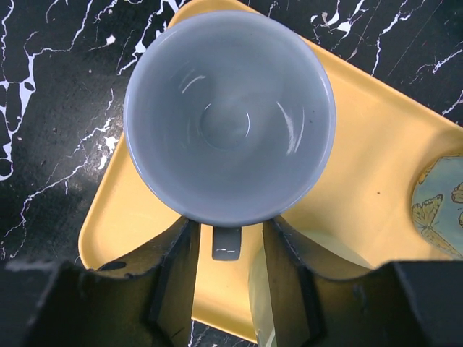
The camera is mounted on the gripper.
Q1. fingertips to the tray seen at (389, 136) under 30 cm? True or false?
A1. True.

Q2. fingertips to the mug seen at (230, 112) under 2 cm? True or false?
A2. False.

